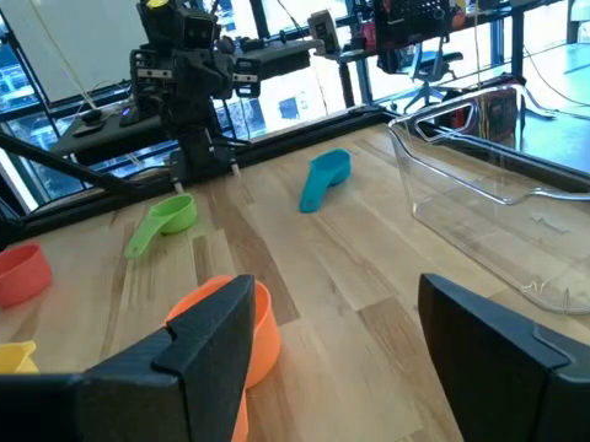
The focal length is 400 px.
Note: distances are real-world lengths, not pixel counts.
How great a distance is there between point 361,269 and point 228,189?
0.353m

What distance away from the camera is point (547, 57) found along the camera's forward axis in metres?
3.775

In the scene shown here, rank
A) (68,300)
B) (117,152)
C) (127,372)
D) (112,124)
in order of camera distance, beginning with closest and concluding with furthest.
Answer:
(127,372), (68,300), (117,152), (112,124)

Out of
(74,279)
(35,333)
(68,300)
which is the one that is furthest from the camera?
(74,279)

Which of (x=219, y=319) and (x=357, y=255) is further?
(x=357, y=255)

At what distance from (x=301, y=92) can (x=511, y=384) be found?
10.648 feet

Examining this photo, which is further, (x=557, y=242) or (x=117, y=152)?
(x=117, y=152)

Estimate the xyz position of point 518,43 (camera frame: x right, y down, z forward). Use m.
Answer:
(1.768, -1.408, 3.090)

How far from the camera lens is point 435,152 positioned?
604 mm

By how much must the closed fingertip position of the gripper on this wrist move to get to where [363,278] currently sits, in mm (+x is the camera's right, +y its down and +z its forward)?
(53, 37, 276)

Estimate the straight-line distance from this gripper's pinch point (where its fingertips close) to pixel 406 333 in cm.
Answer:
22.8

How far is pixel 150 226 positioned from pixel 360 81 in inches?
120.23

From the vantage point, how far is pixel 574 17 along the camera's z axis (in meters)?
3.622

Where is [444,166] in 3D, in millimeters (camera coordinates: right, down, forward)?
(210, -77, 554)

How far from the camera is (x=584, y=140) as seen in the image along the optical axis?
7.612ft

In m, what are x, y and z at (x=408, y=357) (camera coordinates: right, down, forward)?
(0.084, 0.101, 0.291)

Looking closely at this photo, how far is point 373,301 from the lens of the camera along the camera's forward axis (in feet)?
1.160

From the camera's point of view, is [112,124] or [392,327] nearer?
[392,327]

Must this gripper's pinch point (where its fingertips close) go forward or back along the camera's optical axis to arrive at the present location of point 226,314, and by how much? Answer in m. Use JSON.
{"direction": "back", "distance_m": 0.031}

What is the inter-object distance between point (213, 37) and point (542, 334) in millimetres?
587

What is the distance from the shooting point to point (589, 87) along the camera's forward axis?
302.1cm

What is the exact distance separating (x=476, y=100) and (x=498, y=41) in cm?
347.6

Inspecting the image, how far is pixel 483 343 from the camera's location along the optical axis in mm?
73

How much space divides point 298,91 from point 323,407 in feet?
10.115

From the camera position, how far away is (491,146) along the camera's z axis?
1.720ft

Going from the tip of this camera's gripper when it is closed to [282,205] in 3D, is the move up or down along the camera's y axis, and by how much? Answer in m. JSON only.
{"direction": "up", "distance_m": 0.041}

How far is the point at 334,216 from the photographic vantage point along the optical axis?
508mm
